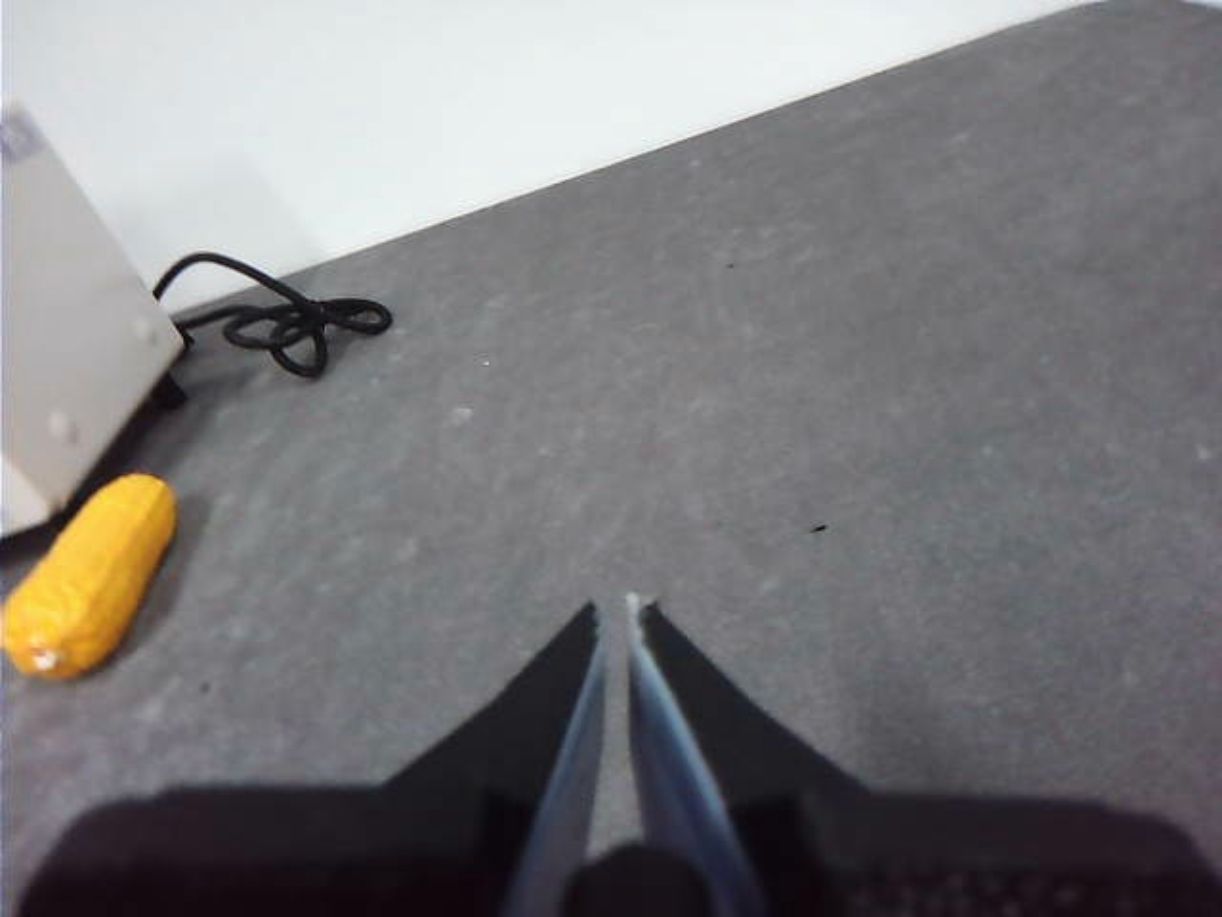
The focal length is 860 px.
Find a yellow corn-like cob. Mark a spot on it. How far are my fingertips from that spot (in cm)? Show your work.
Where the fingertips would meet: at (625, 621), depth ≈ 13.4 cm
Yellow corn-like cob: at (69, 612), depth ≈ 36.0 cm
Forward = object depth − fingertip depth = 36.0 − 13.4 = 22.6 cm
Right of the fingertips ≈ -23.2 cm
Down from the fingertips ≈ 3.9 cm
Distance = √(forward² + right² + down²) = √(22.6² + (-23.2)² + 3.9²) = 32.6 cm
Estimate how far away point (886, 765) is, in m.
0.230
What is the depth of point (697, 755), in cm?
8.5
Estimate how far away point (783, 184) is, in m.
0.589
